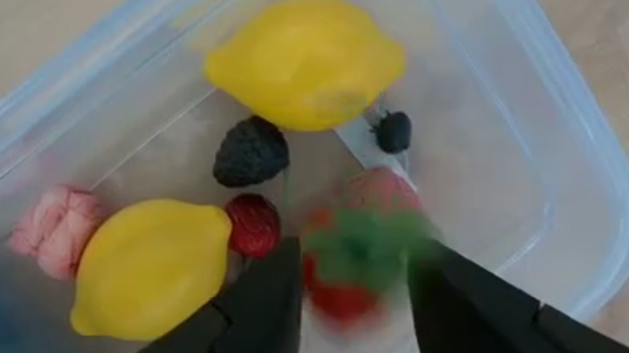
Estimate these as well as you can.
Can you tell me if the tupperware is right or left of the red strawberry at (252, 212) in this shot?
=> Right
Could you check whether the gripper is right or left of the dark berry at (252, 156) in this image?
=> Right
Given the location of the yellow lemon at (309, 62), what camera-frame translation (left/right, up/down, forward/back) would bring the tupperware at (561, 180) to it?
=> 0.110 meters to the left, 0.037 meters up, 0.066 meters back
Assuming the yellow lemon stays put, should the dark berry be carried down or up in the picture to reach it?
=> Up
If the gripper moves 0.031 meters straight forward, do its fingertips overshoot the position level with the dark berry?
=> Nope
